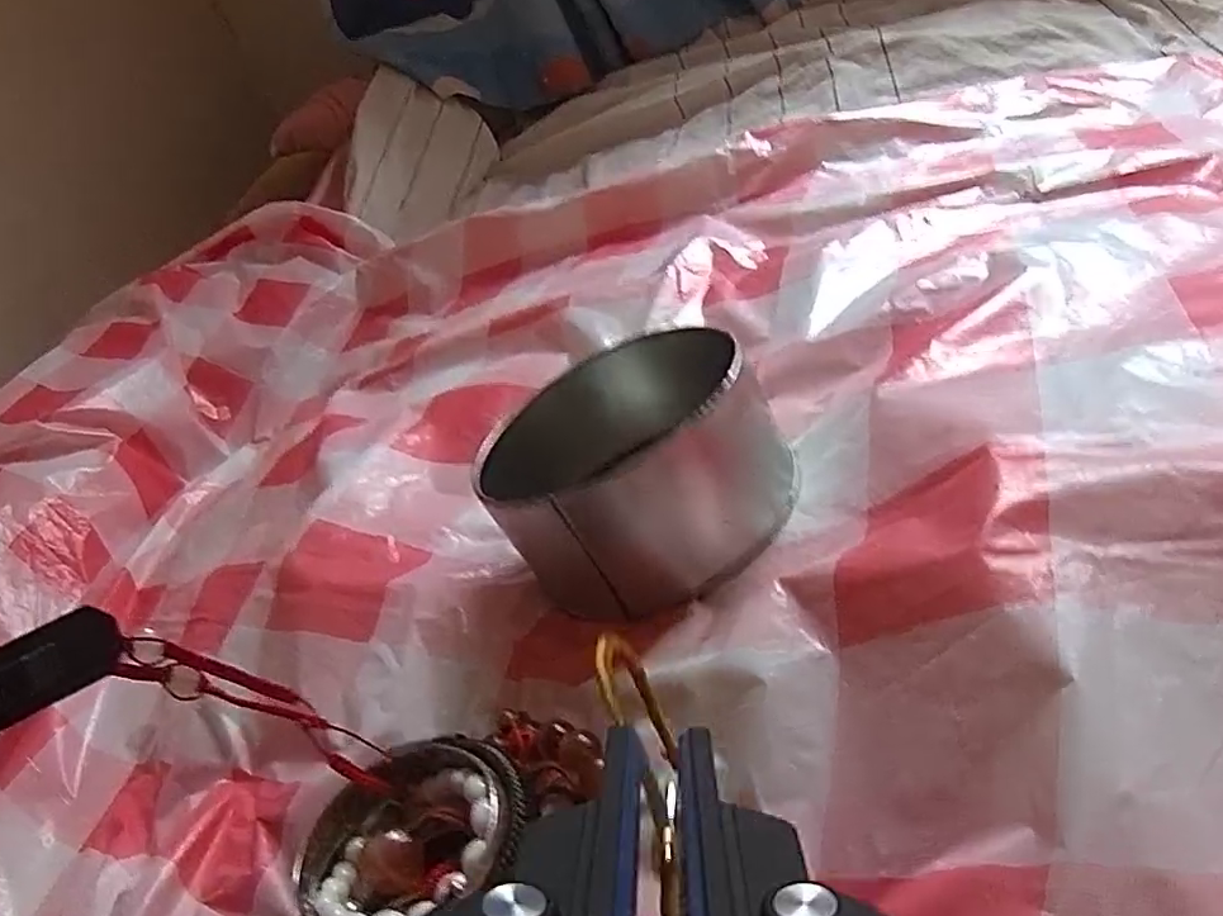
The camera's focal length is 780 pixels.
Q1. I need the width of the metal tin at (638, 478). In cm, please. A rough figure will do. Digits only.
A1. 9

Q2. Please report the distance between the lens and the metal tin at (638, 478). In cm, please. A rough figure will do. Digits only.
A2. 22

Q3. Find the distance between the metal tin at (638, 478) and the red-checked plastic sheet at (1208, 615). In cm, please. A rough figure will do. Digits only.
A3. 15

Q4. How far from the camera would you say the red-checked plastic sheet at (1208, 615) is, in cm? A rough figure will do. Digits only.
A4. 14

